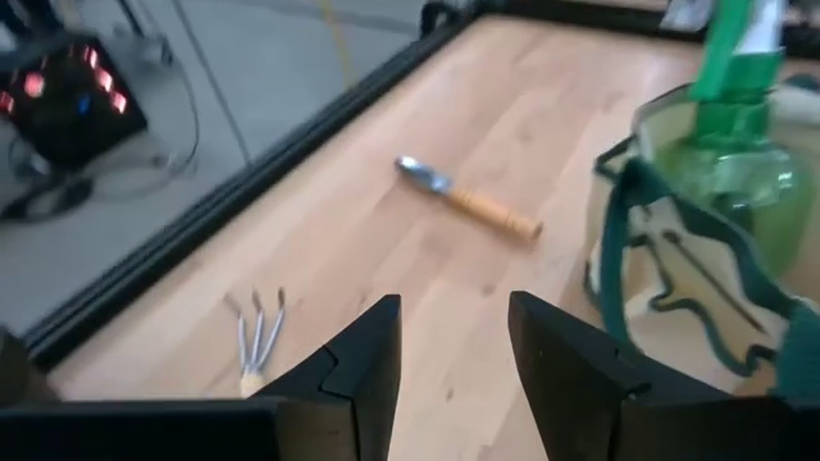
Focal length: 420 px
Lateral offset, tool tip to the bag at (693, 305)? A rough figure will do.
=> right by 0.12 m
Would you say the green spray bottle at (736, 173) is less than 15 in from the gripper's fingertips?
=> yes
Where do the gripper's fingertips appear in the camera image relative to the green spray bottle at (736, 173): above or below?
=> below
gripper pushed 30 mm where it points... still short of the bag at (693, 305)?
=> yes
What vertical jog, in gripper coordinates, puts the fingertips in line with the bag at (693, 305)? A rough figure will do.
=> down by 0.04 m
